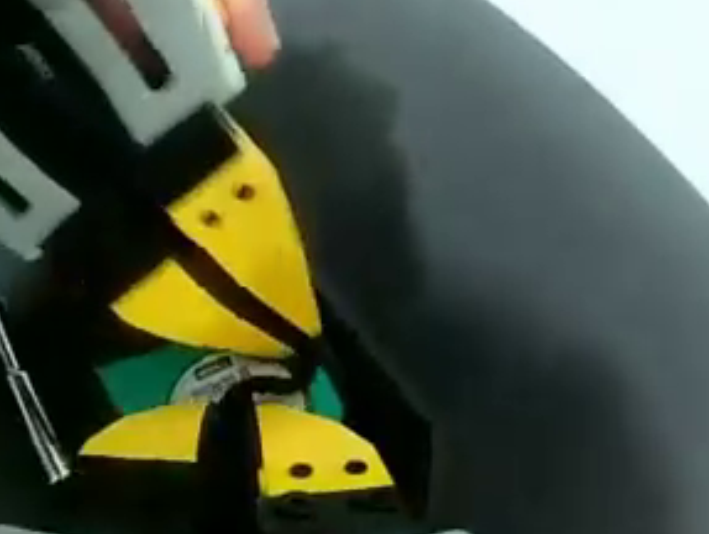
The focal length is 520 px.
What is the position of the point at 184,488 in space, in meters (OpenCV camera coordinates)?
(-0.025, 0.037, 0.076)

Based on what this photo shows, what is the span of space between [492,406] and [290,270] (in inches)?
3.43

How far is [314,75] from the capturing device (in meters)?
0.226

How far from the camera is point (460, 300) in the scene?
0.183 meters

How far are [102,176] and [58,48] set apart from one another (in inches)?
1.19

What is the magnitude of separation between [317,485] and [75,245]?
7.3 cm

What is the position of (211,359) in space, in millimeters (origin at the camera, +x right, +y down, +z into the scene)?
(-36, 25, 131)

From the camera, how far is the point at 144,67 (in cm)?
9.0

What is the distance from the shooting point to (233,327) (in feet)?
0.415

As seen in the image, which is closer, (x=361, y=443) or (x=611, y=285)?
(x=361, y=443)

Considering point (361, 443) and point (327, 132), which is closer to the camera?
point (361, 443)

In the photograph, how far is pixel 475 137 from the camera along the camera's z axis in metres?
0.233

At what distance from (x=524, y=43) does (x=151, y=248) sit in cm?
28.3

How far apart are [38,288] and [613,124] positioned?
303 millimetres

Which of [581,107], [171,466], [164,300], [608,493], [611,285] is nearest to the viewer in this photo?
[171,466]

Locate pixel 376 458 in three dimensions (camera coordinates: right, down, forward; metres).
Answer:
(0.005, 0.036, 0.094)

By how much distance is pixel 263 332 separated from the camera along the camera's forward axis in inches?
5.15

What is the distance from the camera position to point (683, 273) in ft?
0.737

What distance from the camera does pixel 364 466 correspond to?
0.305 feet

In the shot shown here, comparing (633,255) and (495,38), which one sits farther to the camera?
(495,38)

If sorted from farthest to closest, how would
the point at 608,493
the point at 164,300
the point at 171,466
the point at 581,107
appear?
the point at 581,107 > the point at 608,493 > the point at 164,300 > the point at 171,466

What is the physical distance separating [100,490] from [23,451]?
60 mm

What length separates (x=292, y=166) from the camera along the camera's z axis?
19.3 centimetres
